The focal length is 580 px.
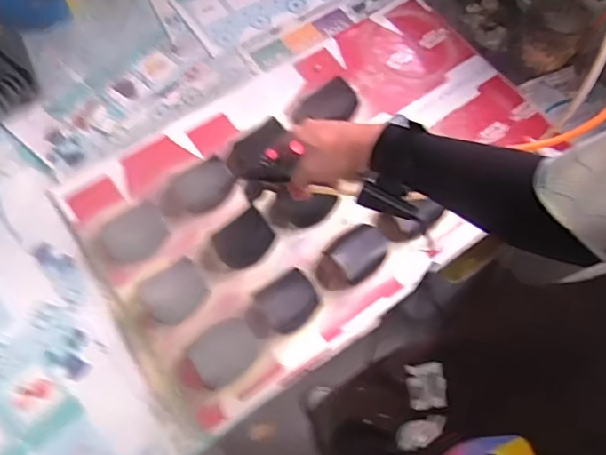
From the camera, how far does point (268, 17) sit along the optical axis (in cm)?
116.9

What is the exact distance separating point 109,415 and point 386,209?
1.586 feet

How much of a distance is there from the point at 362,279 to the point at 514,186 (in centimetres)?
36.7

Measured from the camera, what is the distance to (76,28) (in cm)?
111.9

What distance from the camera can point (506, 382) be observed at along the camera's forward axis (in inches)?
15.07

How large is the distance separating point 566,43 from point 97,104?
0.86 meters

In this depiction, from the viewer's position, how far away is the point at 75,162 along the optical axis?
985mm

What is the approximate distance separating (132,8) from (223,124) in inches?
14.11

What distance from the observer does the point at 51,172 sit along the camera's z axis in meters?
0.97

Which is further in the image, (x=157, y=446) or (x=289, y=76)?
(x=289, y=76)

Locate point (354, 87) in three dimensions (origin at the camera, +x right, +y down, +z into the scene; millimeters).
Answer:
(95, -262, 1079)

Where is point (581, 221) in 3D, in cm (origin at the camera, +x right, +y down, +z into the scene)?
(22.2, -0.5, 46.0)

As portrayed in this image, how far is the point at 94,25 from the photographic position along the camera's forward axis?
114.0 centimetres

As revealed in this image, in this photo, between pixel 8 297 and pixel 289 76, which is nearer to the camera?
pixel 8 297

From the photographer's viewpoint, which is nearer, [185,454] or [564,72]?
[185,454]

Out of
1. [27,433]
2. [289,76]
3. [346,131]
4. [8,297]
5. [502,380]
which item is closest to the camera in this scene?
[502,380]

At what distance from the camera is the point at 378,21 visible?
118.5 centimetres

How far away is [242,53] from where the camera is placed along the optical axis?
1.12m

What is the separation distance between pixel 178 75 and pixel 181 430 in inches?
25.45

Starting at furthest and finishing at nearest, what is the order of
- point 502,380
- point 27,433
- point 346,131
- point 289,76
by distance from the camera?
point 289,76 > point 27,433 > point 346,131 > point 502,380

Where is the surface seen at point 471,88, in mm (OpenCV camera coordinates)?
(326, -269, 1117)

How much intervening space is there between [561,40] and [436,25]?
25.3 centimetres

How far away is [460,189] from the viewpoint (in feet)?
2.01
